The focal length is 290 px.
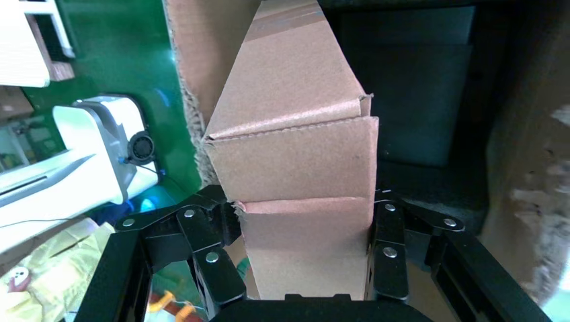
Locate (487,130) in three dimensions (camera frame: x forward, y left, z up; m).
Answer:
(0.475, -0.331, 0.056)

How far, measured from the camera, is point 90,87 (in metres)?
2.000

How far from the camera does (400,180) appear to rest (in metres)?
0.414

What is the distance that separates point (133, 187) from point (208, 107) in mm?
1807

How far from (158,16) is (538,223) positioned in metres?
1.621

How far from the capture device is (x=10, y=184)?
1.424m

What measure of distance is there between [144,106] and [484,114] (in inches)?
70.45

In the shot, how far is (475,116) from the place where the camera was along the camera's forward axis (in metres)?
0.531

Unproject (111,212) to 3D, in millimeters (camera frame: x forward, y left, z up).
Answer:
(2050, 1226, -344)

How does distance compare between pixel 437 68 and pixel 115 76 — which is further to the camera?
pixel 115 76

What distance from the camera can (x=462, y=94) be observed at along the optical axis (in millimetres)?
379

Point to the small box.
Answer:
(302, 168)

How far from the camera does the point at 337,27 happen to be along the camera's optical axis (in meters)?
0.397

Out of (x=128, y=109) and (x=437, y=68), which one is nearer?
(x=437, y=68)

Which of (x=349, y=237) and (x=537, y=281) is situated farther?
(x=537, y=281)

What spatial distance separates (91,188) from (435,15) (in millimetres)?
1913

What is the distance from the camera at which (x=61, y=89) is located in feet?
7.341

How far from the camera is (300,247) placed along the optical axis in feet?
0.444
